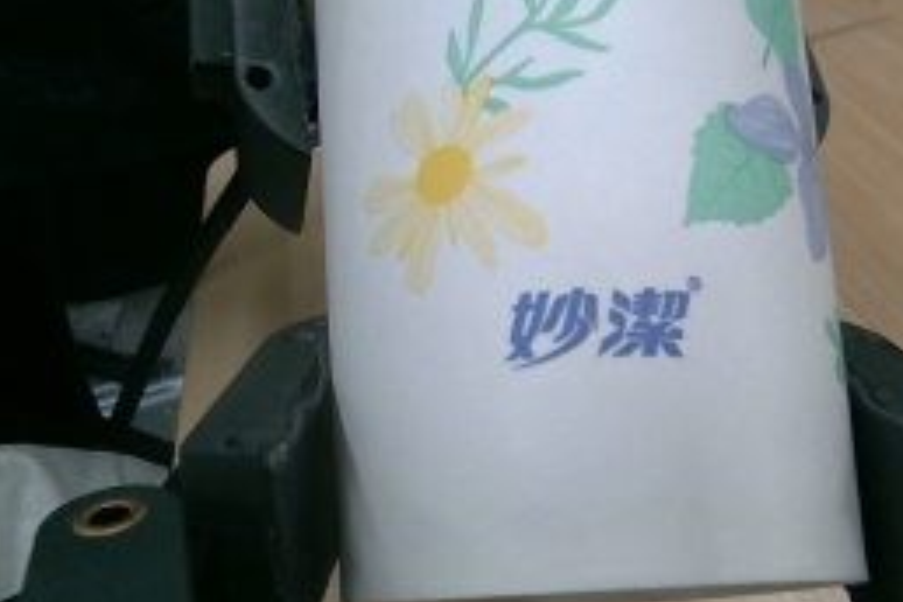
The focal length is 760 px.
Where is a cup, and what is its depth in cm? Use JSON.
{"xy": [589, 260], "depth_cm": 7.1}
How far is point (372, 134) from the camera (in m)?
0.079
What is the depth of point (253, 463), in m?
0.066
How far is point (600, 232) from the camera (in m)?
0.071
